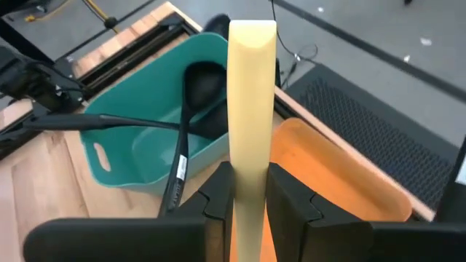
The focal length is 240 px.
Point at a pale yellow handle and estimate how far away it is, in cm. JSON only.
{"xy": [253, 33], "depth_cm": 8.7}
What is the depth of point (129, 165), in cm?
42.4
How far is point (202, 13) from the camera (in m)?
2.162
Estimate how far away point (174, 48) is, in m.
0.411
